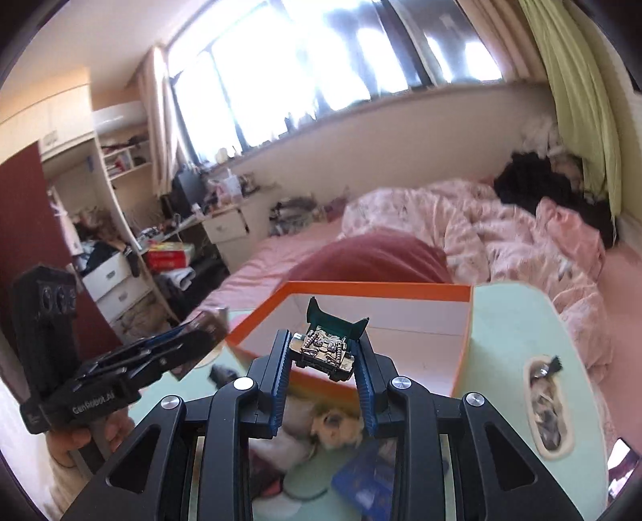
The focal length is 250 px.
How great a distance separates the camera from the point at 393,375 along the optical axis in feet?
0.267

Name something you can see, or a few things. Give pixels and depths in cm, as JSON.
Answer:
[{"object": "blue tin", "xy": [363, 477], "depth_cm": 12.5}, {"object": "plush toy", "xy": [335, 427], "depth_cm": 16.3}, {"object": "teal toy car", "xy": [326, 349], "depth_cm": 10.1}]

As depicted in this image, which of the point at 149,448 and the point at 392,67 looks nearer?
the point at 149,448

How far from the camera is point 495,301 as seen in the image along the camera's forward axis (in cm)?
24.8

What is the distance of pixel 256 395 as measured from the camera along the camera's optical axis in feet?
0.248

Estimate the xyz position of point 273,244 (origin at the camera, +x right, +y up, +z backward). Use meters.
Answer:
(-0.270, 0.163, -1.383)

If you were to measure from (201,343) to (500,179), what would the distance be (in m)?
1.194

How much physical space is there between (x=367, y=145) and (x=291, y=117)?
0.549 m

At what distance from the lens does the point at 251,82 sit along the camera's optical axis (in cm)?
134.0

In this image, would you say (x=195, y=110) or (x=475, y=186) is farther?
(x=195, y=110)

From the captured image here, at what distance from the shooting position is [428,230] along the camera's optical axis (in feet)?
2.017

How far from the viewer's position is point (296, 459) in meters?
0.159

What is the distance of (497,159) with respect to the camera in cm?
91.4

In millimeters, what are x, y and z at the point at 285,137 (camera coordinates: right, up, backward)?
(-221, 859, -1394)

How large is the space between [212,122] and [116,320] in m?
1.722

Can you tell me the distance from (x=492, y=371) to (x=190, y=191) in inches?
83.98

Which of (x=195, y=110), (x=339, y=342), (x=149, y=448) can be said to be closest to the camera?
(x=149, y=448)

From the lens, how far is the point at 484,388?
16.5cm
